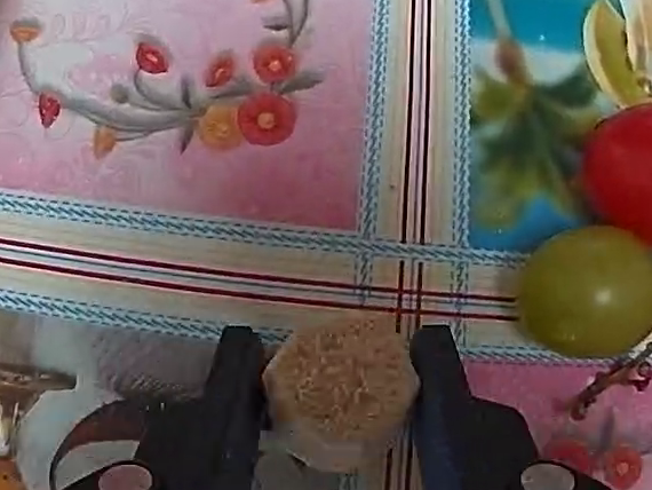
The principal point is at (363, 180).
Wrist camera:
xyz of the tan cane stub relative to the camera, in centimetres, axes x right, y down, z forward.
(0.1, 3.5, 10.1)

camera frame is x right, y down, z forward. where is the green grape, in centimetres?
(4.6, 2.3, 11.7)

